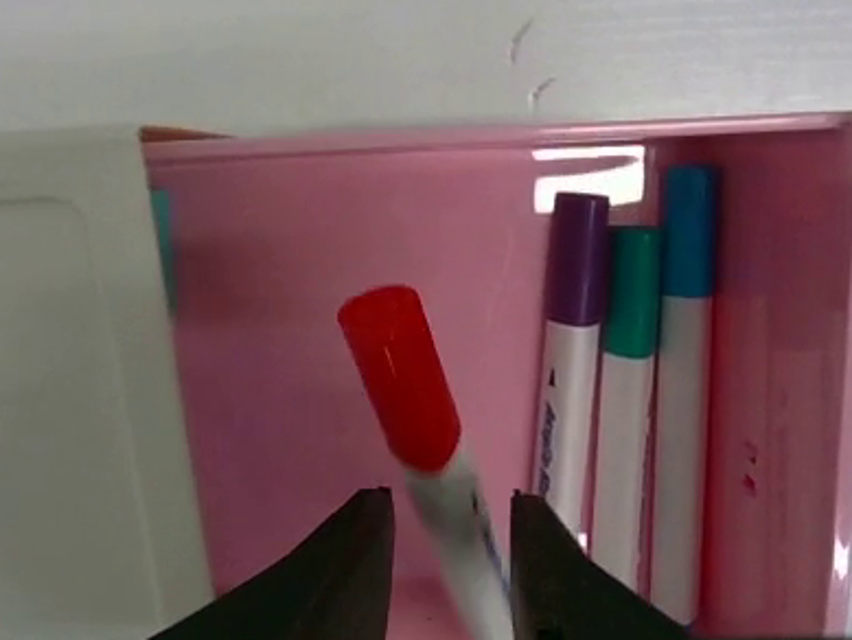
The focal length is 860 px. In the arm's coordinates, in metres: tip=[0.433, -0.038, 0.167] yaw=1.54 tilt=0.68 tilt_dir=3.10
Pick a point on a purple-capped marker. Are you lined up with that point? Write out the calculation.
Purple-capped marker: pixel (579, 242)
Where the gripper would land if lowered straight down: (453, 424)
Error right in the image ≈ 0.031 m
Error up in the image ≈ 0.044 m
Image right, in the arm's axes = (cos(yaw), sin(yaw)) = (cos(1.54), sin(1.54)) = (0.031, 1.000)
Image up, in the arm's axes = (-sin(yaw), cos(yaw)) = (-1.000, 0.031)
Move = error right × image right + error up × image up = 0.031 × (0.031, 1.000) + 0.044 × (-1.000, 0.031) = (-0.043, 0.032) m
Target = tip + move = (0.433, -0.038) + (-0.043, 0.032) = (0.390, -0.006) m
Distance to move = √((-0.043)² + 0.032²) = 0.054 m
Lined up (within 0.02 m)? 0.054 ≥ 0.02, so no
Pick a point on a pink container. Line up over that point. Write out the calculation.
Pink container: pixel (288, 224)
Where the gripper would land if lowered straight down: (453, 424)
Error right in the image ≈ -0.038 m
Error up in the image ≈ 0.049 m
Image right, in the arm's axes = (cos(yaw), sin(yaw)) = (cos(1.54), sin(1.54)) = (0.031, 1.000)
Image up, in the arm's axes = (-sin(yaw), cos(yaw)) = (-1.000, 0.031)
Move = error right × image right + error up × image up = -0.038 × (0.031, 1.000) + 0.049 × (-1.000, 0.031) = (-0.050, -0.036) m
Target = tip + move = (0.433, -0.038) + (-0.050, -0.036) = (0.383, -0.074) m
Distance to move = √((-0.050)² + (-0.036)²) = 0.062 m
Lined up to begin with (within 0.02 m)? 0.062 ≥ 0.02, so no
